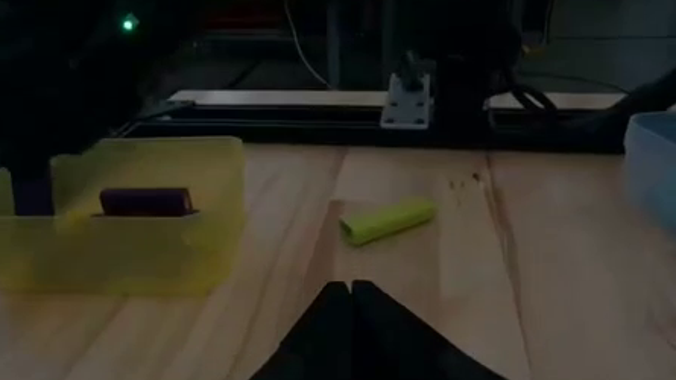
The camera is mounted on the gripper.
**Depth of the yellow bin seen at (75,251) from the viewer? Answer in centimetres. Tell me briefly.**
Looks like 31.9 cm.

**Would a 11 cm advance of the TCP along its approach vector fall short of the lime green block seen at (368,227)?**
Yes

**Tell me whether the yellow bin seen at (75,251) sits left of the fingers.**
Yes

**Can you see if the lime green block seen at (368,227) is left of the fingertips?**
No

